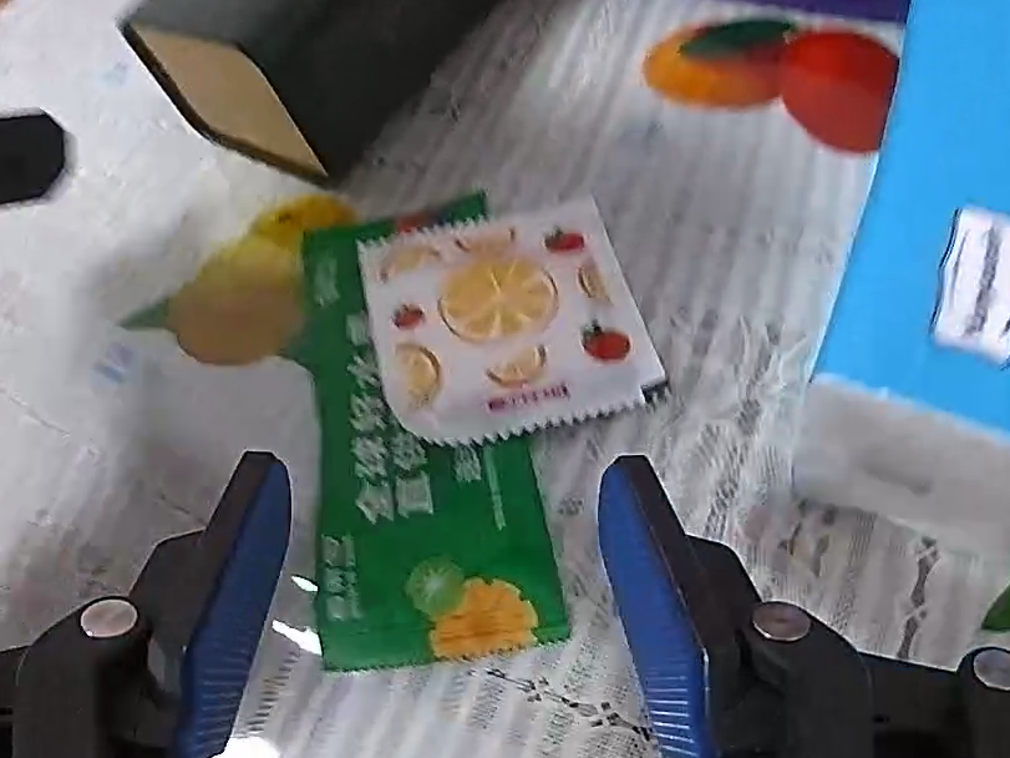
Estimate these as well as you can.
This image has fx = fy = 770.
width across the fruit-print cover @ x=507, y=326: 0.064 metres
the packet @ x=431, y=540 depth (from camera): 0.162 metres
